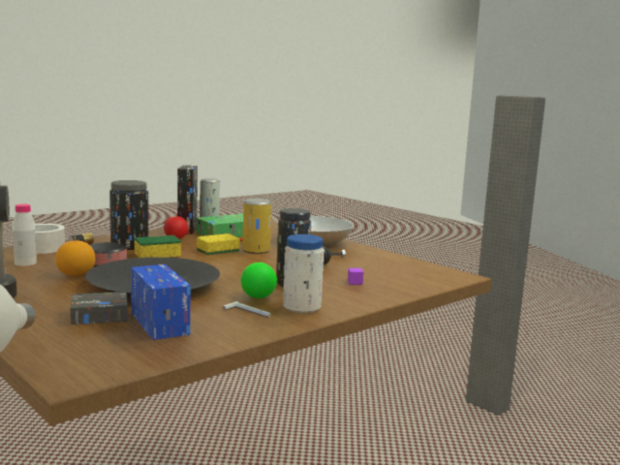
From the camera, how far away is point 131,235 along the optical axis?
152.5 centimetres

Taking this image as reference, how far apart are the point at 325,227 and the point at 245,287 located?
1.943 feet

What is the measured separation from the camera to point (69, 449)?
6.913 feet

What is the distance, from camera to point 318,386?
8.666ft

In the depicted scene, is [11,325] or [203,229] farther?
[203,229]

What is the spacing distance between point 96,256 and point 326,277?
483 millimetres

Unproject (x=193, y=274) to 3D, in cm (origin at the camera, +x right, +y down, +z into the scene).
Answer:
(-23.5, 8.5, 132.9)

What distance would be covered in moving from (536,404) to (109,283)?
1.905 m

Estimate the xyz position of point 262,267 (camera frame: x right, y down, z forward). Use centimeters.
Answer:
(-8.7, 6.4, 119.9)

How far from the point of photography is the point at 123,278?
129.7cm

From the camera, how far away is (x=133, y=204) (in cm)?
151.2

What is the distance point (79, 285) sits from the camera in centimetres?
125.6

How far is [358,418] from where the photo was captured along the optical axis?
94.36 inches

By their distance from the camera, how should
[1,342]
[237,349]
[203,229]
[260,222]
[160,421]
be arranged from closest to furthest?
[1,342] → [237,349] → [260,222] → [203,229] → [160,421]

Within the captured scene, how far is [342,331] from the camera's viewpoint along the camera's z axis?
112.8 cm

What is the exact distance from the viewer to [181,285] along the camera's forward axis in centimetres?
101.0

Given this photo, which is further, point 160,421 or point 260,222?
point 160,421

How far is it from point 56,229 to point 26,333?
1.893 feet

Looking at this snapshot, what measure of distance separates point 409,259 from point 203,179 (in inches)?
23.45

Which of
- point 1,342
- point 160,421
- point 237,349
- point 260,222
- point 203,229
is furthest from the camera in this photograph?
point 160,421

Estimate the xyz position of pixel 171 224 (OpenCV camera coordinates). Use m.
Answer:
(-0.341, -0.020, 1.632)

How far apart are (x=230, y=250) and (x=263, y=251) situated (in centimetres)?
7.7

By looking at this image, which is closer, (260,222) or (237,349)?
(237,349)
